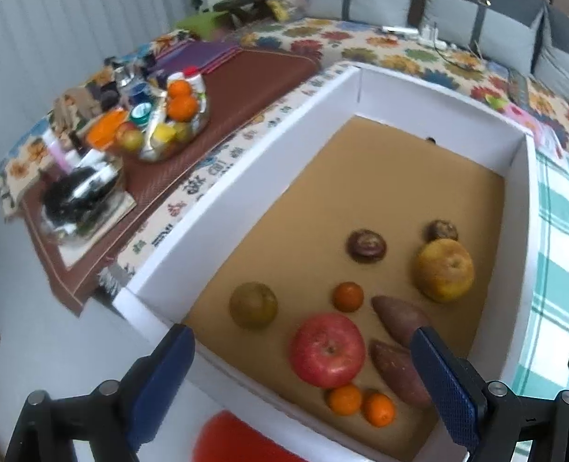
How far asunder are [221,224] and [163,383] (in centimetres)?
22.8

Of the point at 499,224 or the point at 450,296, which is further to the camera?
the point at 499,224

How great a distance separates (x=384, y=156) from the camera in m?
0.414

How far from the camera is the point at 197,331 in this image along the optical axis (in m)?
0.291

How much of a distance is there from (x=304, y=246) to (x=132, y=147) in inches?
17.75

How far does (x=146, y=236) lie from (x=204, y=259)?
0.148m

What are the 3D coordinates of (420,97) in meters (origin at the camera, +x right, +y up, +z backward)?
(0.212, 0.216, -0.387)

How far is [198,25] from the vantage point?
1.114 meters

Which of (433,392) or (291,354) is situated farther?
(291,354)

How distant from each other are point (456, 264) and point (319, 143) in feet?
0.860

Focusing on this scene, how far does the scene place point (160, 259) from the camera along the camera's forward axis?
0.238m

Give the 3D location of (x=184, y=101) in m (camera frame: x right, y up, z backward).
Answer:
(-0.224, 0.290, -0.572)

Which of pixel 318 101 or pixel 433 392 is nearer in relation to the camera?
pixel 433 392

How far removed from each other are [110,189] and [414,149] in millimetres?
549

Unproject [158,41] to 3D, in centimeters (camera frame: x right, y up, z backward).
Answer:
(-55.5, 82.5, -96.7)

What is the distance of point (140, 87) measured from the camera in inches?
25.78

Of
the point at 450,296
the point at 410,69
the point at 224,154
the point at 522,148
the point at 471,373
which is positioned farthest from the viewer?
the point at 410,69

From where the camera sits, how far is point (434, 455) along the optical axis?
16.5 cm

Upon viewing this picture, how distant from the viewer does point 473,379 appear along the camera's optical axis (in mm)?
65

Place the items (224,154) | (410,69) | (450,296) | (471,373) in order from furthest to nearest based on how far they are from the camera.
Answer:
(410,69), (224,154), (450,296), (471,373)

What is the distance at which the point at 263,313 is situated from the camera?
26.4 centimetres

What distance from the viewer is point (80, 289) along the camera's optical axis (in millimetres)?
459

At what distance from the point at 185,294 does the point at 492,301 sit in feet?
1.092
